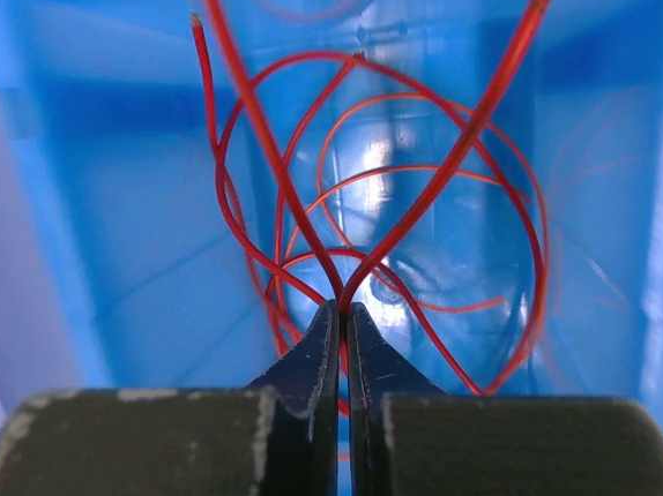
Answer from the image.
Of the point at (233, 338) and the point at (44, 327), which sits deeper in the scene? point at (44, 327)
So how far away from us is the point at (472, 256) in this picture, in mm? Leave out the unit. 203
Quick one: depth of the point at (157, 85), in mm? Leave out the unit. 145
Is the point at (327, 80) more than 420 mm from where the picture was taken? no
